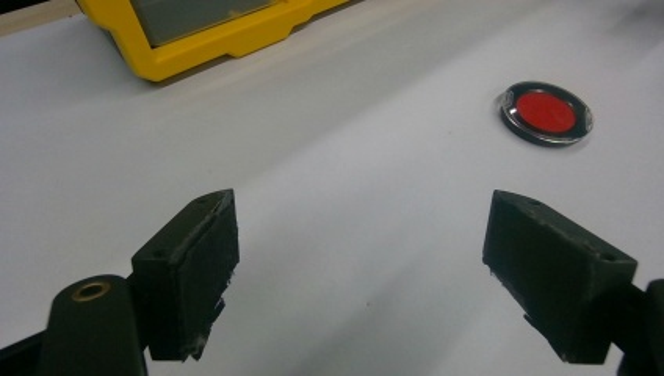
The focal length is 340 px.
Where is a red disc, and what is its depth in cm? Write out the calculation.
Location: (547, 113)
Opposite edges: (518, 103), (575, 122)
Apparent size = sqrt((575 - 518)^2 + (122 - 103)^2) = 60 px
Actual size ≈ 4.1 cm
Distance = focal length * actual size / apparent size = 340 * 4.1 / 60 = 23.2 cm
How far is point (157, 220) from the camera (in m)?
0.197
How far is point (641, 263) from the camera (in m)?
0.189
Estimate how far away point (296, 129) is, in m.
0.241
